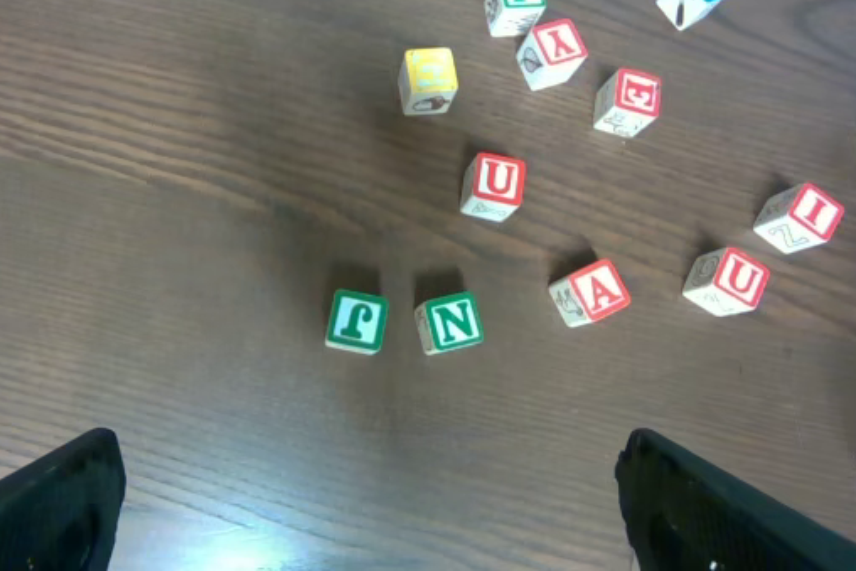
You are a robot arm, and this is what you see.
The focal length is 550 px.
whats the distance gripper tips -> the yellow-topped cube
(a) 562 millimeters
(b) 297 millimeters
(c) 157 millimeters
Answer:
b
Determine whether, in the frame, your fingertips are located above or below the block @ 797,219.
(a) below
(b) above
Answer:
a
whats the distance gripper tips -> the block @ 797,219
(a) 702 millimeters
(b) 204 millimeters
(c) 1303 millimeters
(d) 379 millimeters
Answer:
d
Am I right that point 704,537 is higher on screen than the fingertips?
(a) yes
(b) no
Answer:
b
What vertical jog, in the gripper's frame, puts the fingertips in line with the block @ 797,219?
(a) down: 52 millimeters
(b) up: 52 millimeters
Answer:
a
